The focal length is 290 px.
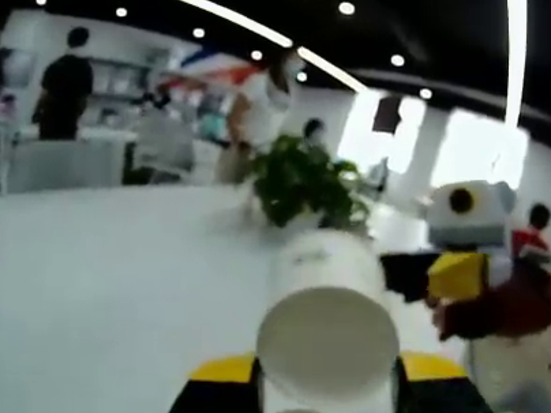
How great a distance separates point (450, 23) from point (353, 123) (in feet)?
10.328

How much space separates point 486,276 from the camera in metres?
0.151

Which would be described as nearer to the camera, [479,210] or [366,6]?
[479,210]

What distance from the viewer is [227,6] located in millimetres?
3358

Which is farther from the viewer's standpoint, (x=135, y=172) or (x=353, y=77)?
(x=353, y=77)

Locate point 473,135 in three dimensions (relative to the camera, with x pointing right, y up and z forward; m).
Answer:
(3.460, 1.363, 4.195)

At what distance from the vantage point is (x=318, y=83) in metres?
5.954

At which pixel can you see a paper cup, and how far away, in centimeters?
(326, 335), 10.2 centimeters

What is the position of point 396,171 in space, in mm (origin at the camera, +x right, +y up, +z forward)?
(2250, 700, 5118)

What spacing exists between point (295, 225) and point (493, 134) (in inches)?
197.98

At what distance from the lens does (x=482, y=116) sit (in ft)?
13.339

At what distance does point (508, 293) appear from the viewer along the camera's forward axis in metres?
0.188

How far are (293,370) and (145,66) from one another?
5.277 m

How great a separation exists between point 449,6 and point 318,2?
5.415 feet

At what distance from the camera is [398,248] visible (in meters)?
1.060

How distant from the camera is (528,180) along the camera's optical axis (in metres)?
3.534

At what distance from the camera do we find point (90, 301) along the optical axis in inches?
15.90
